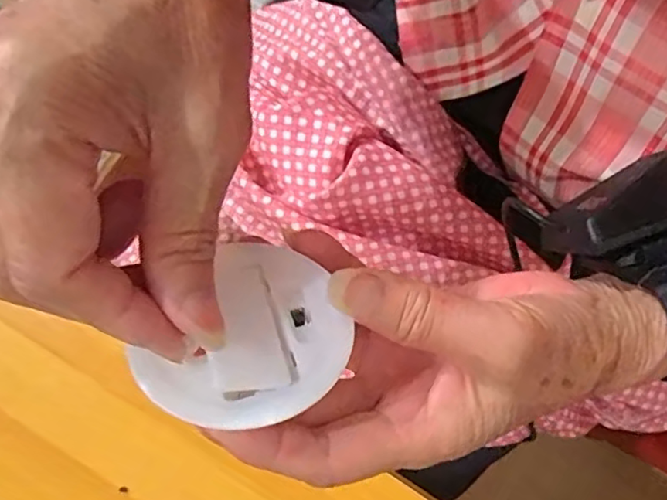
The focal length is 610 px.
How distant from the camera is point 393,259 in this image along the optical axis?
1.109ft

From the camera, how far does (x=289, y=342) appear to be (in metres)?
0.191

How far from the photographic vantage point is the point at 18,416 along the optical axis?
393 mm

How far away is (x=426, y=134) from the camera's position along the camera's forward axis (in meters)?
0.372

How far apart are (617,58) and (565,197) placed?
3.42 inches

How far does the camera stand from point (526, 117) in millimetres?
351

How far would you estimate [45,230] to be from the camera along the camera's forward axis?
15.0 centimetres

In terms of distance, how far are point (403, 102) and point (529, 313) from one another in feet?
0.690

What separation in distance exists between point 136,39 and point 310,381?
100 millimetres

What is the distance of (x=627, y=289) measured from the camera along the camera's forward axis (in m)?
0.231

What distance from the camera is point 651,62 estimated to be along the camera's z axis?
0.284 meters

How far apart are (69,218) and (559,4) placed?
251 millimetres

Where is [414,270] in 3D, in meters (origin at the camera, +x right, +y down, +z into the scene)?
(0.048, 0.013, 0.337)

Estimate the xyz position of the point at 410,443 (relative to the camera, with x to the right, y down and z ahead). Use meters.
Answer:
(0.026, 0.064, 0.192)

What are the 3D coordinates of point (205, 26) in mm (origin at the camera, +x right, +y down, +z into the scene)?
(-31, -56, 169)

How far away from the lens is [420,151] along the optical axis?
1.212 feet

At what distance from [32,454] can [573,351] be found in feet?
1.116

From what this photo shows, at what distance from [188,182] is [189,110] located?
19 millimetres
